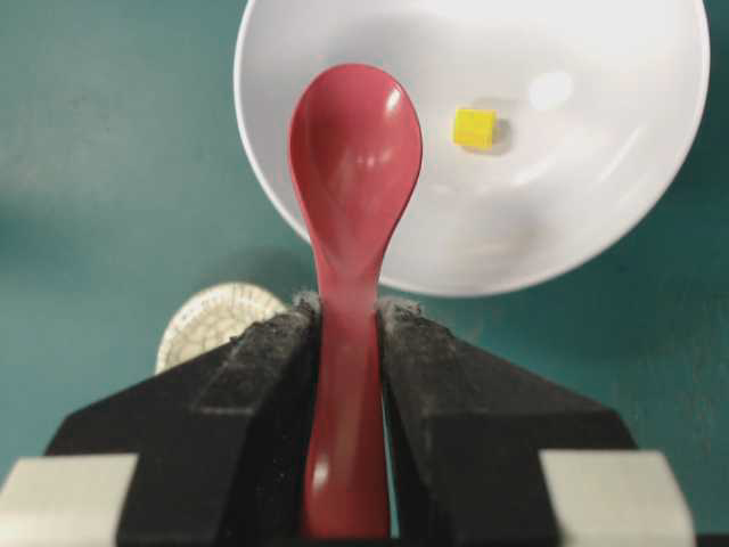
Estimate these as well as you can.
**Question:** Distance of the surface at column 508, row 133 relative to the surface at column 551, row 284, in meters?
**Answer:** roughly 0.06 meters

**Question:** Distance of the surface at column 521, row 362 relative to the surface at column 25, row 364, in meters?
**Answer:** roughly 0.21 meters

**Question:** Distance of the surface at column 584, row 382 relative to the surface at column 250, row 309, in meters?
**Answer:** roughly 0.13 meters

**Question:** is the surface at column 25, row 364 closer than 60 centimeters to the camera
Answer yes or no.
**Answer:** yes

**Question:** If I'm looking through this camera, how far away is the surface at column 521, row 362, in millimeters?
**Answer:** 288 millimeters, roughly.

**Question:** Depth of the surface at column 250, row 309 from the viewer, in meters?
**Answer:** That's 0.28 meters.

